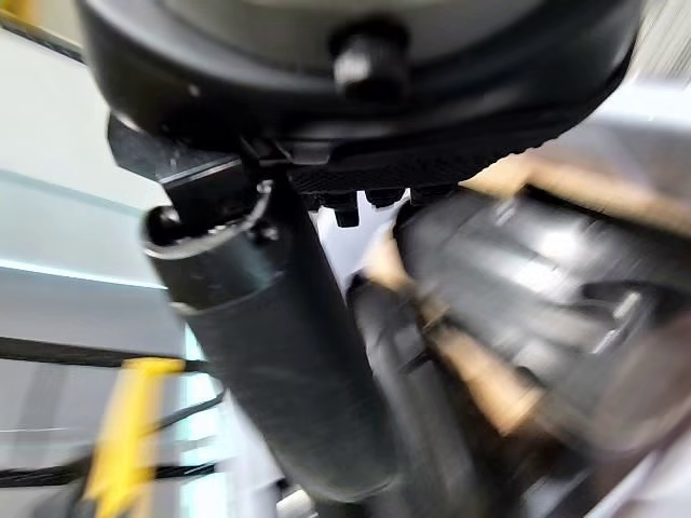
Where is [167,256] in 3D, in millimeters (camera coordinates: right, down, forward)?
(-33, -2, 60)

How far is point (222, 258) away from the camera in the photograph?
6.0cm

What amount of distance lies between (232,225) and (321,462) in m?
0.072

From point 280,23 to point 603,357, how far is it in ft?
0.778

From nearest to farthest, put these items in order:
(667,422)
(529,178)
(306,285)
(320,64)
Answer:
(320,64)
(306,285)
(667,422)
(529,178)

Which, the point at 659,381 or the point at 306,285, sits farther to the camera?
the point at 659,381

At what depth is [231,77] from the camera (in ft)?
0.163

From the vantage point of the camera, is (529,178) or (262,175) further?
(529,178)

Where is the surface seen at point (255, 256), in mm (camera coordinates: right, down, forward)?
(-17, -3, 62)

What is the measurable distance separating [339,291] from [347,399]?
0.029 metres

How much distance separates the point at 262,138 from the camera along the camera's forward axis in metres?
0.061

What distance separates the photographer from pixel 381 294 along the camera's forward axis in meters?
0.342

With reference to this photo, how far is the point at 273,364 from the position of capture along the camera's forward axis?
7.2cm

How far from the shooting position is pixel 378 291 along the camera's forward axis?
0.347 metres

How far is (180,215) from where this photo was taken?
6.3 cm

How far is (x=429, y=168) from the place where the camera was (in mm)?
72

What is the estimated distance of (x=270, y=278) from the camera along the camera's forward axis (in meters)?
0.064

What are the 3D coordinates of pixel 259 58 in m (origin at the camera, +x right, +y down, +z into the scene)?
(-0.013, -0.031, 0.048)

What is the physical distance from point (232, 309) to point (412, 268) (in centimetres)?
28.3

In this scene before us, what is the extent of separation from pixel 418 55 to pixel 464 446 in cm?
25.9

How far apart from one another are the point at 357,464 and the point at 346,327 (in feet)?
0.146

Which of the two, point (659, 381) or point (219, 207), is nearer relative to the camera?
point (219, 207)

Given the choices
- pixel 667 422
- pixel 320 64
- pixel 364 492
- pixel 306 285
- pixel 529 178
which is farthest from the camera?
pixel 529 178
